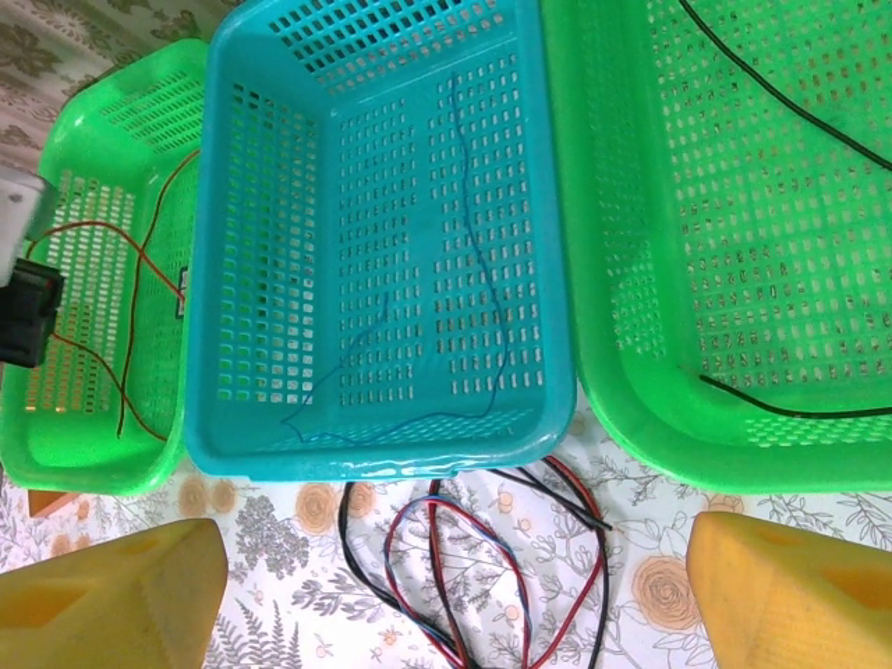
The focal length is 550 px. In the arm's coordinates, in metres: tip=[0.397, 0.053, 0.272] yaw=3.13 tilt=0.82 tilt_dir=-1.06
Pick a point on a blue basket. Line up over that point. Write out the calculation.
Blue basket: pixel (372, 342)
Going straight down, the gripper lands at: (666, 489)
Error right in the picture: about -0.203 m
Error up in the picture: about 0.112 m
Picture right, in the arm's axes = (cos(yaw), sin(yaw)) = (cos(3.13), sin(3.13)) = (-1.000, 0.012)
Picture up, in the arm's axes = (-sin(yaw), cos(yaw)) = (-0.012, -1.000)
Move = error right * picture right + error up * picture up = -0.203 * (-1.000, 0.012) + 0.112 * (-0.012, -1.000) = (0.202, -0.114) m
Target = tip + move = (0.397, 0.053) + (0.202, -0.114) = (0.599, -0.061) m
Length of the move = sqrt(0.202^2 + (-0.114)^2) = 0.232 m
Lined up already (within 0.02 m)? 0.232 >= 0.02, so no
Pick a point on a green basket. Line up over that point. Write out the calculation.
Green basket: pixel (729, 230)
Going straight down, the gripper lands at: (666, 489)
Error right in the picture: about 0.052 m
Error up in the picture: about 0.146 m
Picture right, in the arm's axes = (cos(yaw), sin(yaw)) = (cos(3.13), sin(3.13)) = (-1.000, 0.012)
Picture up, in the arm's axes = (-sin(yaw), cos(yaw)) = (-0.012, -1.000)
Move = error right * picture right + error up * picture up = 0.052 * (-1.000, 0.012) + 0.146 * (-0.012, -1.000) = (-0.054, -0.145) m
Target = tip + move = (0.397, 0.053) + (-0.054, -0.145) = (0.343, -0.092) m
Length of the move = sqrt((-0.054)^2 + (-0.145)^2) = 0.155 m
Lined up already (within 0.02 m)? 0.155 >= 0.02, so no
